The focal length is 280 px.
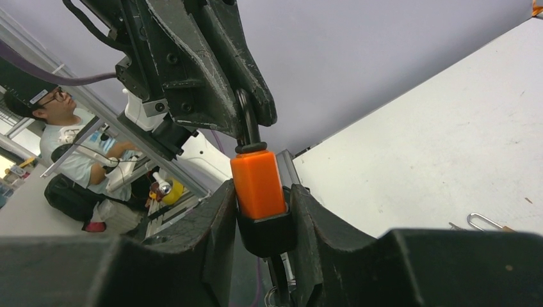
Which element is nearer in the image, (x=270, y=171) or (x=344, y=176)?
(x=270, y=171)

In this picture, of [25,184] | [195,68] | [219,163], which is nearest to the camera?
[195,68]

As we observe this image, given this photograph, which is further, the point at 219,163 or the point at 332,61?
the point at 332,61

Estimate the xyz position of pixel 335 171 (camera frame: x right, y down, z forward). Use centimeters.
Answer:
(16.6, 4.7, 70.2)

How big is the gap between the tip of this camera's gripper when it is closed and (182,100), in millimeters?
74

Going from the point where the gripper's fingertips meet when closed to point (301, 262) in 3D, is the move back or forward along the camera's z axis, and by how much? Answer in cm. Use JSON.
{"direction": "back", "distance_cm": 3.6}

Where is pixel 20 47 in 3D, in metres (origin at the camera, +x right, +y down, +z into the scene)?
(-0.503, -0.213, 0.554)

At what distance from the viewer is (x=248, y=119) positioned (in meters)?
0.121

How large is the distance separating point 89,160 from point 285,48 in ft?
3.727

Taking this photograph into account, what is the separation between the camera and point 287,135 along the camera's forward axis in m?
0.817

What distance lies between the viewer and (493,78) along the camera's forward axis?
2.044ft

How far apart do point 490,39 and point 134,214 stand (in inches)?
97.49

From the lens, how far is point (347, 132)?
768 mm

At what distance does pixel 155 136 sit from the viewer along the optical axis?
0.520 metres

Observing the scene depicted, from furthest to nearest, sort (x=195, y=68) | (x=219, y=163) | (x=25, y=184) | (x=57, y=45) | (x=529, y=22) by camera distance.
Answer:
(x=25, y=184), (x=529, y=22), (x=57, y=45), (x=219, y=163), (x=195, y=68)

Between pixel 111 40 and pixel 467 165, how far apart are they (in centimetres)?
60.8

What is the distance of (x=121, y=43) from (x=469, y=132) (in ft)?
2.101

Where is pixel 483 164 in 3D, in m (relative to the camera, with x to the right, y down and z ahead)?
(0.401, 0.022, 0.516)

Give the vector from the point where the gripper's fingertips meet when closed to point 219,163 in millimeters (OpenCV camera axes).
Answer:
(-93, 2, 390)

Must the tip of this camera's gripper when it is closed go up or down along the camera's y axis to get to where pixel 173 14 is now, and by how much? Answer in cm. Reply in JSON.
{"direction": "up", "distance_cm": 8.7}

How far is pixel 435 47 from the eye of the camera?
28.80 inches

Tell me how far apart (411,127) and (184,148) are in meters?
0.520

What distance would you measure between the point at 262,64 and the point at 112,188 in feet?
3.533

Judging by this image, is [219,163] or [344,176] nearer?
[219,163]

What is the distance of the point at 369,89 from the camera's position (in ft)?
2.538

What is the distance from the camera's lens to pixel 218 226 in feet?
0.312

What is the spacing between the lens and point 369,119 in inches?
29.69
